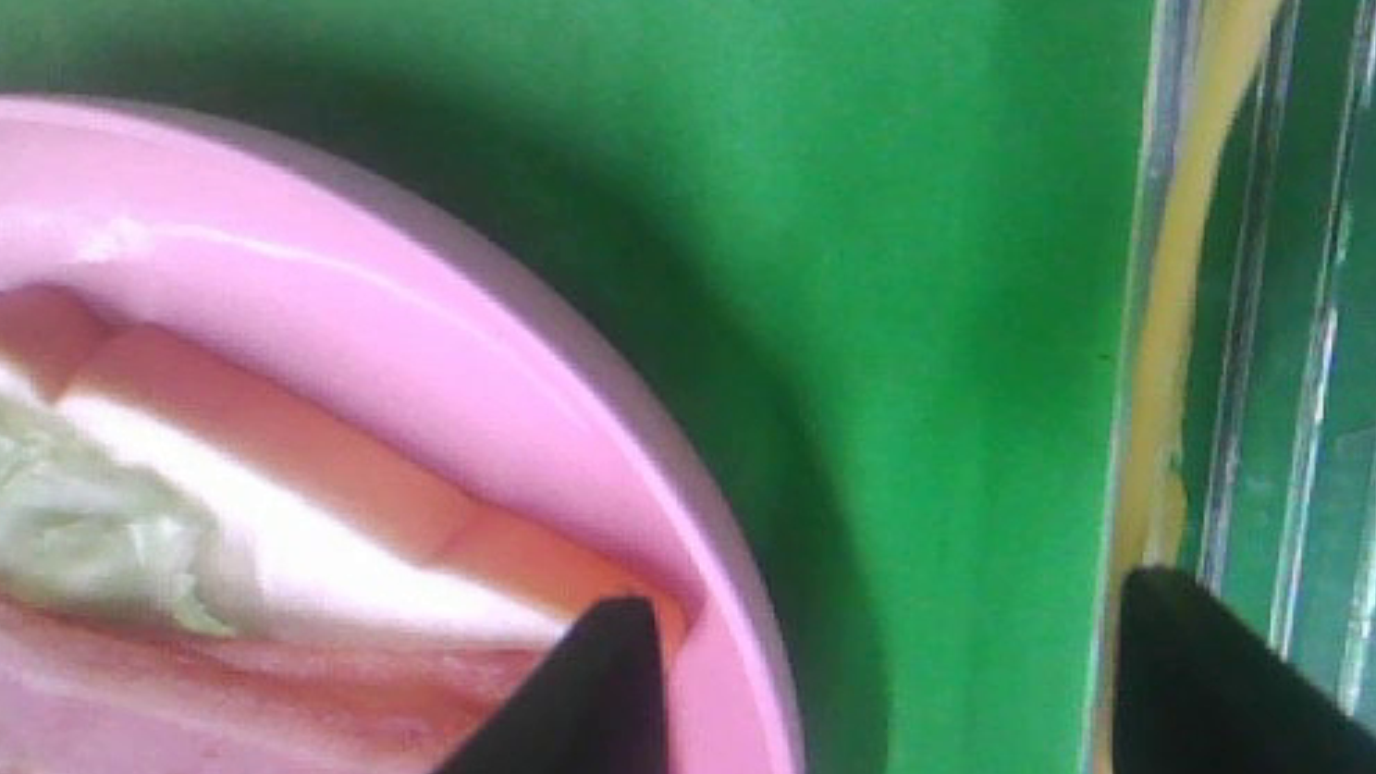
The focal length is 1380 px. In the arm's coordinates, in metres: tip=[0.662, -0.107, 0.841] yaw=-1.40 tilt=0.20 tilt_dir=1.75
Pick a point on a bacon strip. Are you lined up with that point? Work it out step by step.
Bacon strip: at (159, 761)
Going straight down, the gripper lands at: (981, 304)
Gap right in the picture ≈ -0.120 m
Gap up in the picture ≈ -0.070 m
Picture right, in the arm's axes = (cos(yaw), sin(yaw)) = (cos(-1.40), sin(-1.40)) = (0.170, -0.985)
Picture up, in the arm's axes = (-sin(yaw), cos(yaw)) = (0.985, 0.170)
Move = gap right × picture right + gap up × picture up = -0.120 × (0.170, -0.985) + (-0.070) × (0.985, 0.170) = (-0.089, 0.106) m
New position = tip + move = (0.662, -0.107) + (-0.089, 0.106) = (0.573, -0.001) m
Distance to move = √((-0.089)² + 0.106²) = 0.138 m
Lined up (within 0.02 m)? 0.138 ≥ 0.02, so no
